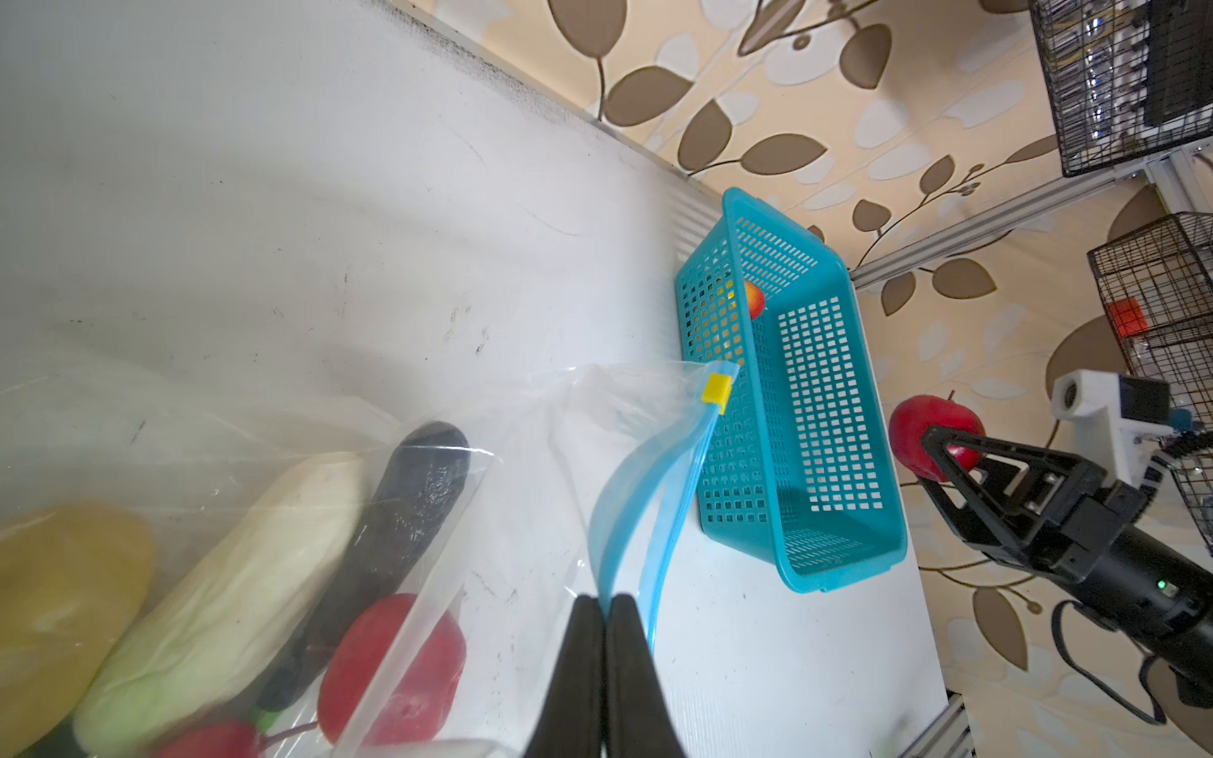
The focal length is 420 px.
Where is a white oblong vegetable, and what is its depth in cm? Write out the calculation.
Pixel: (204, 643)
Opposite edges: (190, 572), (274, 654)
Span in the image = sqrt((274 - 190)^2 + (654 - 572)^2) = 117 px
Actual span ≈ 4.9 cm
Depth = focal length * actual span / span in the image = 420 * 4.9 / 117 = 17.6 cm
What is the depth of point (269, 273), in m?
0.25
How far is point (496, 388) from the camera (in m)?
0.32
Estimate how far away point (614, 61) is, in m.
0.45
